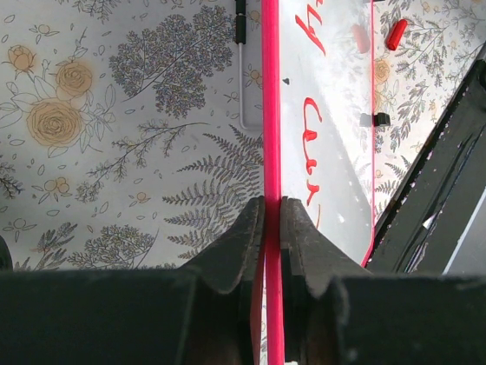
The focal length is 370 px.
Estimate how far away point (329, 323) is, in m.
0.03
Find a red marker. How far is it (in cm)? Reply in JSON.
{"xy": [397, 32], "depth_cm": 46.0}
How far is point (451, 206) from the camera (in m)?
0.52
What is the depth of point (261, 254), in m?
0.09
